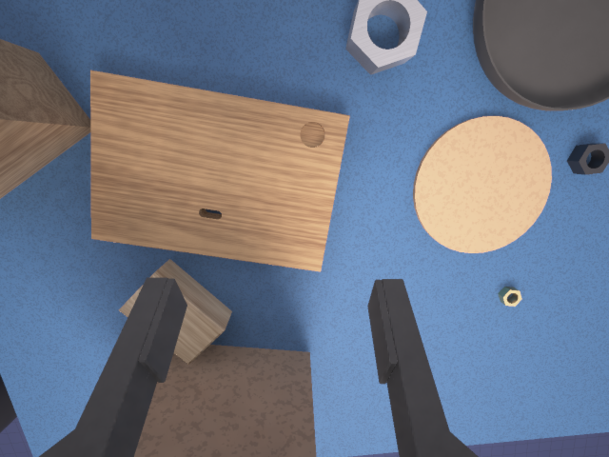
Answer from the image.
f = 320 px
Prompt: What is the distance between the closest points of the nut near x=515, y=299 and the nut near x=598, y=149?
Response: 90 millimetres

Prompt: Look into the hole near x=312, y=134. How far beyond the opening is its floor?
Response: 4 millimetres

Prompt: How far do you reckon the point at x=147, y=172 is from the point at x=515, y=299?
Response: 277 millimetres

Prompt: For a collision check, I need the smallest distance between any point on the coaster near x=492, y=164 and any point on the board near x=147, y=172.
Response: 55 millimetres

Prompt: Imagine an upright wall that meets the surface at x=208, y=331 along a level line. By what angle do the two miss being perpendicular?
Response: 0 deg

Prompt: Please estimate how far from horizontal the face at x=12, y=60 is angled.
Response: 90 deg

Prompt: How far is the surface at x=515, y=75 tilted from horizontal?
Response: 0 deg

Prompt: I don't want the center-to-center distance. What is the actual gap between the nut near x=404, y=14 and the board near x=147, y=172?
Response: 30 millimetres

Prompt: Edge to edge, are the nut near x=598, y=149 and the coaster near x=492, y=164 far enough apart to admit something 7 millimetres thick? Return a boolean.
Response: True

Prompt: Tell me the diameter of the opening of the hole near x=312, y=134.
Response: 15 millimetres

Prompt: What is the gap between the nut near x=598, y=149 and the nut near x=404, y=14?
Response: 132 millimetres

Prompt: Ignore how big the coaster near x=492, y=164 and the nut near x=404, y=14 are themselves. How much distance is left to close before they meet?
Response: 52 millimetres

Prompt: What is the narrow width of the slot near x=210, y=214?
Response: 6 millimetres

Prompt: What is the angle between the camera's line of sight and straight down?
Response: 15 deg

